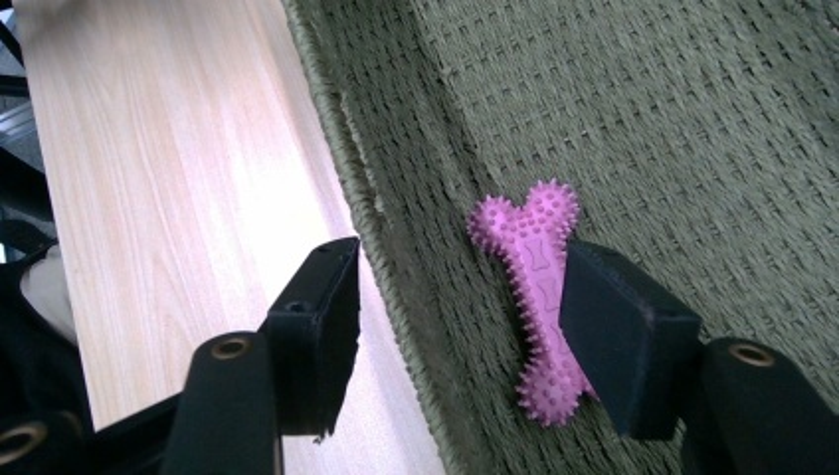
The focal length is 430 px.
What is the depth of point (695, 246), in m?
0.225
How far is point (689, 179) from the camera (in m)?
0.232
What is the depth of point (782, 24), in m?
0.240
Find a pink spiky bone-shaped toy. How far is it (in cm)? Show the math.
Pixel: (523, 232)
Edge pixels: (520, 208), (574, 409)
Size in the image = √((574 − 520)² + (409 − 208)²) = 208 px
Physical size ≈ 9.7 cm
Distance from the camera = focal length × physical size ÷ size in the image = 430 × 9.7 ÷ 208 = 20.1 cm
